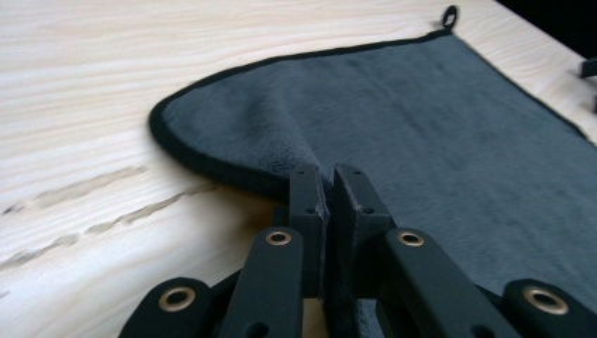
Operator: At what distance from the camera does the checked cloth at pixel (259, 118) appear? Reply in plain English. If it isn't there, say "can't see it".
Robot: can't see it
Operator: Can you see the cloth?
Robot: yep
